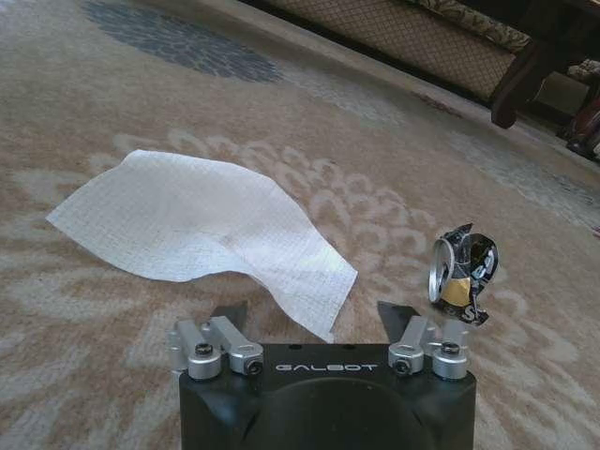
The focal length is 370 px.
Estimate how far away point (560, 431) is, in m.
0.23
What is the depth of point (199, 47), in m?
0.70
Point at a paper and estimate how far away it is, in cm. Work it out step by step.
Location: (165, 216)
Opposite edges: (85, 184), (354, 278)
Span in pixels = √((354 - 85)² + (278 - 184)²) = 285 px
Real span ≈ 18.9 cm
Distance = focal length × real span / span in pixels = 370 × 18.9 / 285 = 24.5 cm
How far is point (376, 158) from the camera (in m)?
0.54
